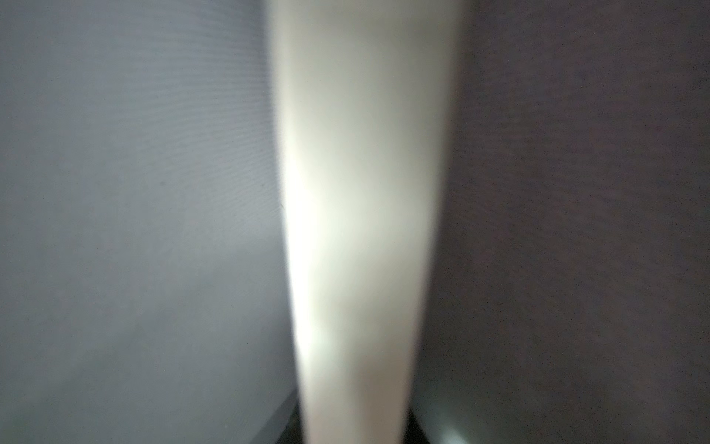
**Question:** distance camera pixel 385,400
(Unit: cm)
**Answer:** Its depth is about 6.1 centimetres.

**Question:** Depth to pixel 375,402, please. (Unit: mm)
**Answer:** I'd say 66 millimetres.

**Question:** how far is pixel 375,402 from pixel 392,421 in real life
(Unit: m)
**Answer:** I'd say 0.007 metres.

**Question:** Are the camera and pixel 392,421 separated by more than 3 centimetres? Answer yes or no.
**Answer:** Yes.

